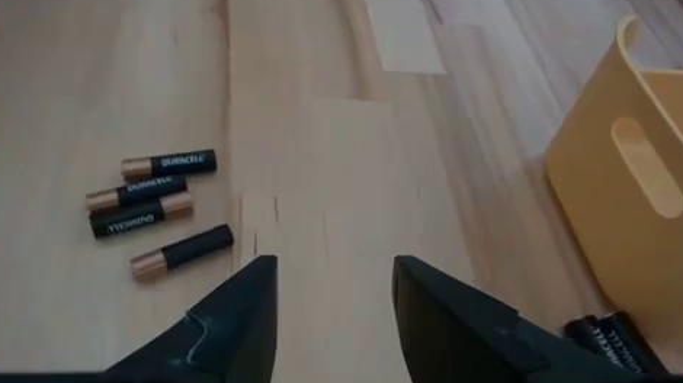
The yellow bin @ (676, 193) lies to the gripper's right.
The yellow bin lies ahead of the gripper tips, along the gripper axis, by 0.079 metres.
